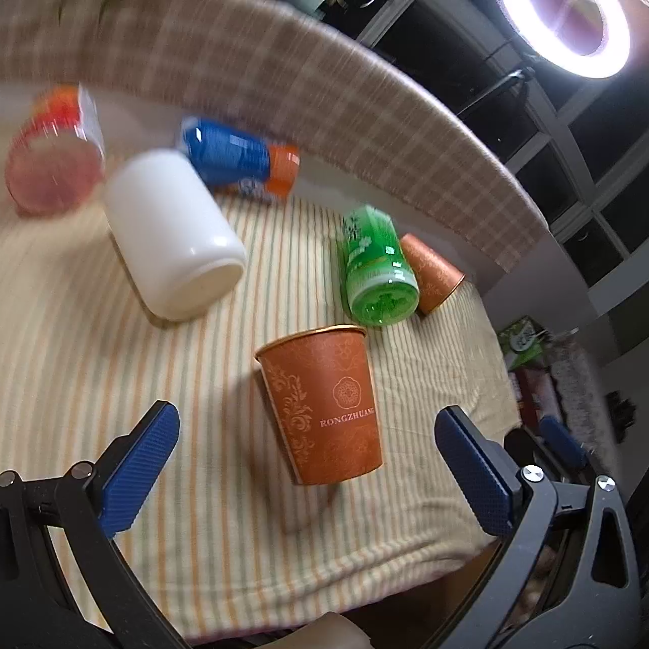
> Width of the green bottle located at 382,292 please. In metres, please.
roughly 0.058 m
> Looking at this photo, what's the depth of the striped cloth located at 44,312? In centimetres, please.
roughly 14.9 cm
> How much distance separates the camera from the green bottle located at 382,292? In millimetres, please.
roughly 259 mm
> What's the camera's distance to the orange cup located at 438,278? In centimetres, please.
roughly 31.6 cm
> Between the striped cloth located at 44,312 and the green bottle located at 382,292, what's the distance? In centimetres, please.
roughly 26.1 cm
